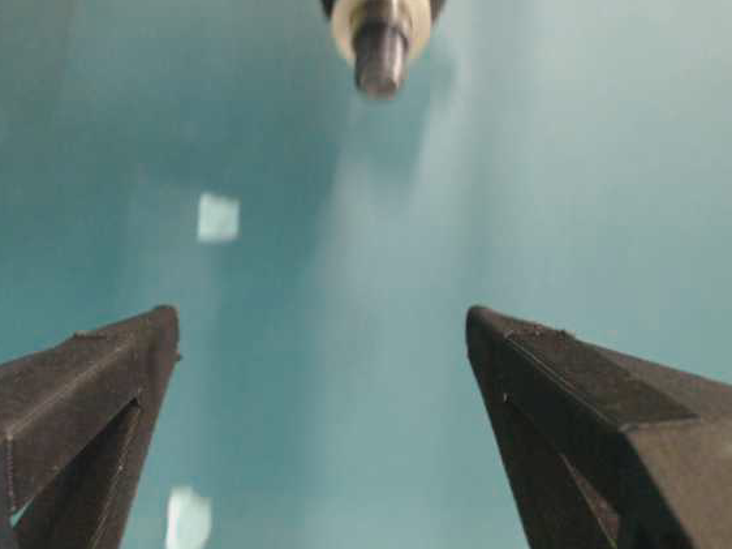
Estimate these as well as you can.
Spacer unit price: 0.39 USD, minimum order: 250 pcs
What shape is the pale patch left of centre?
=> Roughly square
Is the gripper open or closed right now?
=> The gripper is open, with a wide gap between its jaws.
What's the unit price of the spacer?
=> 0.39 USD
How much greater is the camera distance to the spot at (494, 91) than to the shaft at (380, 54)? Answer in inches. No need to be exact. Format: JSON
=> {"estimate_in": 6}
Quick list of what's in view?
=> Two dark gripper jaws, a metal rod end with a pale collar, a shiny blue-green surface, small pale patches
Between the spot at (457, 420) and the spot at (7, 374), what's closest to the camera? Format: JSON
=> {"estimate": "spot at (7, 374)"}
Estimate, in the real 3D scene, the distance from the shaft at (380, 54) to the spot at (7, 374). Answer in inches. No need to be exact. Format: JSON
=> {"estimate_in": 3}
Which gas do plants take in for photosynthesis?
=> Carbon dioxide
